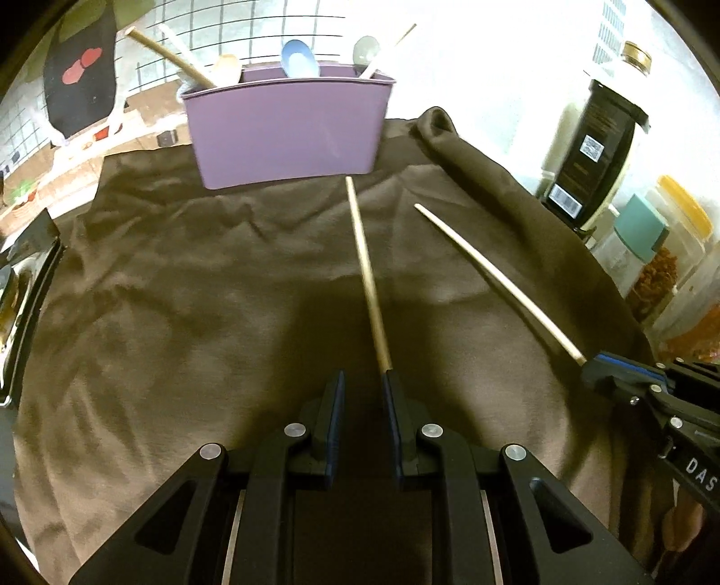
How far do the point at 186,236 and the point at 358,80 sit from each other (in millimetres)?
189

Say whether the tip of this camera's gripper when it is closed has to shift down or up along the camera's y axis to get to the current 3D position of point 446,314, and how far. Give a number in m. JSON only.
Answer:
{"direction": "up", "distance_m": 0.028}

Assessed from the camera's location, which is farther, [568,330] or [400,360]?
[568,330]

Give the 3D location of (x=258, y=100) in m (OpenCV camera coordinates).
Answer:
(-0.084, -0.165, 0.168)

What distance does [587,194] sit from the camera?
0.183 m

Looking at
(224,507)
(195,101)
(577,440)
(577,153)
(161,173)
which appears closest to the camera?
(224,507)

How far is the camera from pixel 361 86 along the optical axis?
0.180 m

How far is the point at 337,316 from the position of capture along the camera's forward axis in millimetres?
159

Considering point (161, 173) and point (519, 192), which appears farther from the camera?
point (161, 173)

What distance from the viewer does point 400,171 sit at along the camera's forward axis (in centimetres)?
25.8

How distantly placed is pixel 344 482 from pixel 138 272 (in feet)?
0.646

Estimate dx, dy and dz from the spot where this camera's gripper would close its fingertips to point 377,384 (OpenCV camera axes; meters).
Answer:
(0.008, 0.006, 0.006)

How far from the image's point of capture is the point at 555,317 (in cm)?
17.4

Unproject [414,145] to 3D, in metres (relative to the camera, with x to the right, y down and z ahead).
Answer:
(0.066, -0.195, 0.297)

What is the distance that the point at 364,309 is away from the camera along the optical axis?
16.3cm

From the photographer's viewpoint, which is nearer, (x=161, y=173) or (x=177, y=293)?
(x=177, y=293)

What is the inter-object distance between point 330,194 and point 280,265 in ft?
0.301

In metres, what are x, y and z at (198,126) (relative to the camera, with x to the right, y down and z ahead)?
(-0.139, -0.152, 0.170)

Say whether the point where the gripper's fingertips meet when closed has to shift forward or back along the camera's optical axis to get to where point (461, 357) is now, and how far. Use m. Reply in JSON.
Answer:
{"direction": "forward", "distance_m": 0.020}

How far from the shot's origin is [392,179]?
0.820 feet

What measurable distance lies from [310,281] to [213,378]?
3.26 inches

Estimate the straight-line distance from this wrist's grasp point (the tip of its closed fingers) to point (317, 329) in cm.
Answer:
3.8

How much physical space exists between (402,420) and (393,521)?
6.1 centimetres

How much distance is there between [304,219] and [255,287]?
7.3cm

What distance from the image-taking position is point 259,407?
121mm

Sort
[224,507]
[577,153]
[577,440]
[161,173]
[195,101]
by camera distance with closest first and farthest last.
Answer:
[224,507] → [577,440] → [195,101] → [577,153] → [161,173]

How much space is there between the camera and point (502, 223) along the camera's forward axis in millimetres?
226
